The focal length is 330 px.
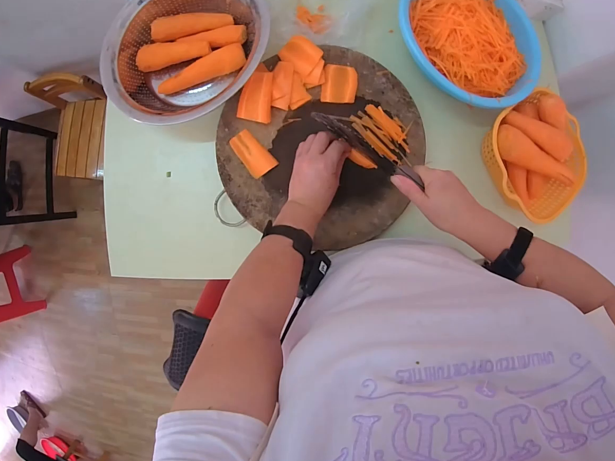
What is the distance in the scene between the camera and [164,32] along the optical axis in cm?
46.4

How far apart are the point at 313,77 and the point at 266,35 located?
0.103 m

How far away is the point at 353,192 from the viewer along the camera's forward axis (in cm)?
51.2

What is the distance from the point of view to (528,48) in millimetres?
428

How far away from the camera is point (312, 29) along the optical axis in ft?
1.609

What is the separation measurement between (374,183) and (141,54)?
1.551 feet

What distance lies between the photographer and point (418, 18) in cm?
44.7

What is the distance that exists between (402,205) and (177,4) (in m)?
0.559

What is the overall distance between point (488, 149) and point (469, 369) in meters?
0.447

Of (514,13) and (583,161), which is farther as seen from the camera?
(583,161)

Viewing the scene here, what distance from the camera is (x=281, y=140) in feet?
1.641

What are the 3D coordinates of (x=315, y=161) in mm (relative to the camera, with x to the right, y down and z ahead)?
(11, -94, 439)

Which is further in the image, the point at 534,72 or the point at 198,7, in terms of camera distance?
the point at 198,7

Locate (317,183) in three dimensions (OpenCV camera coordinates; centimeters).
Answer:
(1.3, -6.5, 45.1)

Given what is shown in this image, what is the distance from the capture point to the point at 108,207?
525mm

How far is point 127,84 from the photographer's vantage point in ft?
1.510

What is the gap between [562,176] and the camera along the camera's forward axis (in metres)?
0.476

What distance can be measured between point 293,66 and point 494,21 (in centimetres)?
37.7

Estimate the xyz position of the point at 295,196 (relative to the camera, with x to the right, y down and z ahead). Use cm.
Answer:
(-1.7, -5.0, 47.5)

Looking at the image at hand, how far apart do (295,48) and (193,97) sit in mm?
203
